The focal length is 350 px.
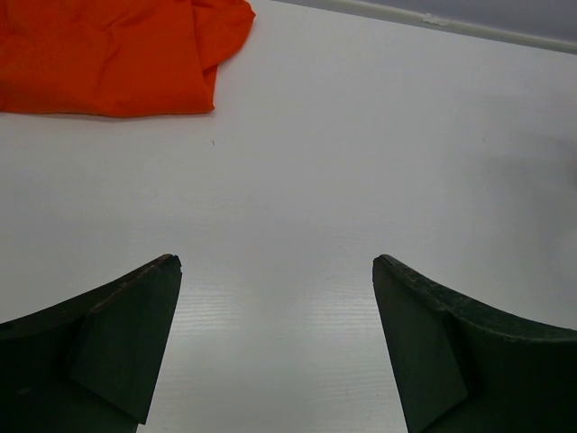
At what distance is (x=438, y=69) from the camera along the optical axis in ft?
1.667

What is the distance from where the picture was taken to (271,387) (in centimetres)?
32.9

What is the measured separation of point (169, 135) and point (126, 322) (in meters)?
0.333

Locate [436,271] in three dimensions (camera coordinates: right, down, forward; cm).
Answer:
(16.6, 5.6, 40.0)

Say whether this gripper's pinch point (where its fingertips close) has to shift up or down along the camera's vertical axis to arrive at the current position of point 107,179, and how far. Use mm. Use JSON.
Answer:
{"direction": "up", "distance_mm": 61}

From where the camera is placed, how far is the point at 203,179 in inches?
15.18

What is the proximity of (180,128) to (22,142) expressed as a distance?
0.523 feet

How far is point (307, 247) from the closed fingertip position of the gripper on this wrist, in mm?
234

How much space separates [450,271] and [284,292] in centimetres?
19.4

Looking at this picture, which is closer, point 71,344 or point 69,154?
point 71,344

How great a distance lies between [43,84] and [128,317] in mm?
363

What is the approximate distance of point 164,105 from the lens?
1.276 feet

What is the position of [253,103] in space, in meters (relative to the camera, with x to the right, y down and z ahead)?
(-0.045, -0.144, 0.430)

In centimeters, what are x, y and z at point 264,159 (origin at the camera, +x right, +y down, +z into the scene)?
(-3.0, -7.2, 40.8)

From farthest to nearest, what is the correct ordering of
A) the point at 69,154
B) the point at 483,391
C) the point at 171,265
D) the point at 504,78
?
the point at 504,78 > the point at 69,154 > the point at 171,265 > the point at 483,391

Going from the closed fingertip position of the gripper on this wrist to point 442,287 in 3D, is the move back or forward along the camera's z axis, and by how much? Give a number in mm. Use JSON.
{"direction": "back", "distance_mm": 46}

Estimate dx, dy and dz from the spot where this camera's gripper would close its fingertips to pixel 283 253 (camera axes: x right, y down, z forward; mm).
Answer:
(-2, 17, 225)

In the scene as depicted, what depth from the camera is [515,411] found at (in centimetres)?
6.0

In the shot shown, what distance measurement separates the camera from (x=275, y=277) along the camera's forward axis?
14.37 inches

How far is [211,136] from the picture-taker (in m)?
0.405

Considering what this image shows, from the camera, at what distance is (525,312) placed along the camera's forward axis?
40.2 cm

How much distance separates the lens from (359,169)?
0.426 meters

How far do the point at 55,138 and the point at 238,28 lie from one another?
0.832ft

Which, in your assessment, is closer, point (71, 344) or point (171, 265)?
point (71, 344)

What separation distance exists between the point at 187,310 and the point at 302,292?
115mm

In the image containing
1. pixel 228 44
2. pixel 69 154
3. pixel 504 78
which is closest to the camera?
pixel 69 154
